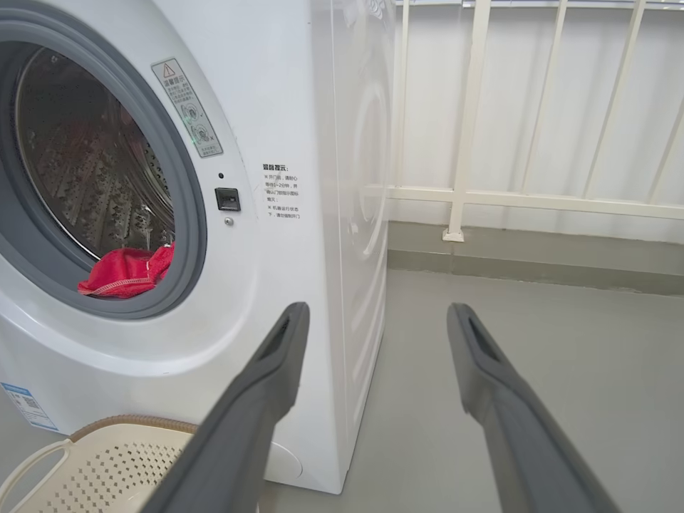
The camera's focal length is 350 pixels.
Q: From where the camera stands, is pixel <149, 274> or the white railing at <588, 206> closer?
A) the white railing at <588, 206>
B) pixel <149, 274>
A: B
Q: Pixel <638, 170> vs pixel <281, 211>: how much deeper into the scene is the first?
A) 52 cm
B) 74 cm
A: B
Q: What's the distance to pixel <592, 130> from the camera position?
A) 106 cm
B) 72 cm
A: A
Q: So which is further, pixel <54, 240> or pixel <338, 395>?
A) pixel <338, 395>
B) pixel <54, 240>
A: B
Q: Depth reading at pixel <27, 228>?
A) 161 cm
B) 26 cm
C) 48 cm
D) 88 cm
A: C
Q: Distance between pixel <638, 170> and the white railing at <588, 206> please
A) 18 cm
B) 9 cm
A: A
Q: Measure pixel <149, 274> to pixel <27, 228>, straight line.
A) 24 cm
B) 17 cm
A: B
